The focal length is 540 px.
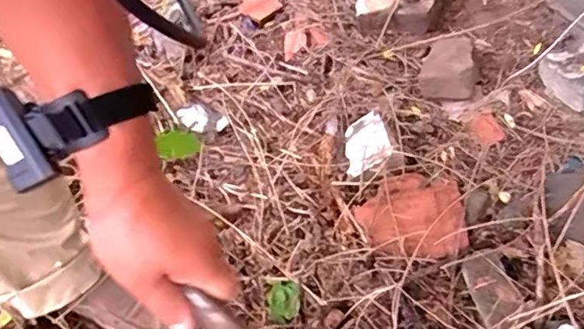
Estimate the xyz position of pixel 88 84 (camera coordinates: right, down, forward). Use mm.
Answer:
(-130, -52, 365)

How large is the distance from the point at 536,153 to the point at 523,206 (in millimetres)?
116

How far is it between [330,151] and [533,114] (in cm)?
36.4

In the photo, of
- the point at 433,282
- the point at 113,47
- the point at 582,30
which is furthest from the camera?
the point at 582,30

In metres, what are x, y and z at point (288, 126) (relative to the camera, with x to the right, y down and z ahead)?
(-0.004, -0.074, 1.056)

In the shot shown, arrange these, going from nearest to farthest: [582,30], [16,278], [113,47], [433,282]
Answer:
[113,47]
[16,278]
[433,282]
[582,30]

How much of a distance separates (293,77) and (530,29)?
0.489m

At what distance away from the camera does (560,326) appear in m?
0.662

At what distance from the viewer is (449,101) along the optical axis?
3.139 feet

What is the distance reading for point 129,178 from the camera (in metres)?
0.380

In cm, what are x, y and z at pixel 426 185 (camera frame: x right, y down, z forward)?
(21.4, 3.3, 83.9)

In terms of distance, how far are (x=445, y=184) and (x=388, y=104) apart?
0.734ft

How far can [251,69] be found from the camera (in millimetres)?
1163

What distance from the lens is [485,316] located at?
0.729 m

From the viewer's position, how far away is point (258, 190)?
97.8 centimetres

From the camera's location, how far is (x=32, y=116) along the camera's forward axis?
0.383 meters

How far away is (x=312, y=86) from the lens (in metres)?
1.120

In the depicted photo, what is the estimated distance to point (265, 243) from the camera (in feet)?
2.975

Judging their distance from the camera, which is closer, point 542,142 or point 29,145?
point 29,145

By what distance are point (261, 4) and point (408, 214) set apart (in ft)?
2.261

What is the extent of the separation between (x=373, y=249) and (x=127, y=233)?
53.1 centimetres

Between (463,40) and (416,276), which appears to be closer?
(416,276)
